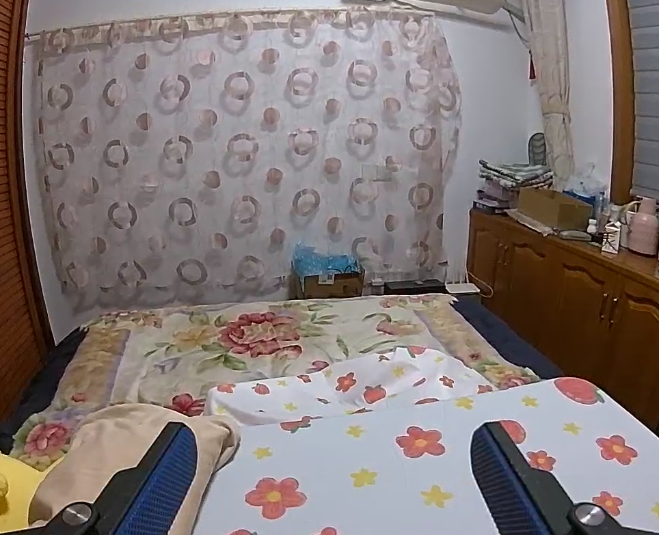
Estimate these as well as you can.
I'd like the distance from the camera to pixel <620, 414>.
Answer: Roughly 43 cm
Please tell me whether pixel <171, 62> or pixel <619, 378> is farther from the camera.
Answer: Pixel <171, 62>
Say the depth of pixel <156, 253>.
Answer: Roughly 205 cm
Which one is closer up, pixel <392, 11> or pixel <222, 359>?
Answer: Pixel <222, 359>
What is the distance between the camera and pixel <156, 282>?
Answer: Roughly 209 cm
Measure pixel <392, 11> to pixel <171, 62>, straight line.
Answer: Roughly 115 cm
